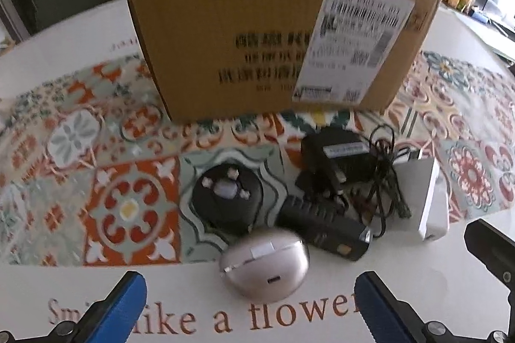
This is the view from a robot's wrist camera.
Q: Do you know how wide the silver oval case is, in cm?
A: 5.6
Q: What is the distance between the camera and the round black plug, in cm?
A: 18.9
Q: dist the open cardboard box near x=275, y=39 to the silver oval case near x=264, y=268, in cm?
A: 16.2
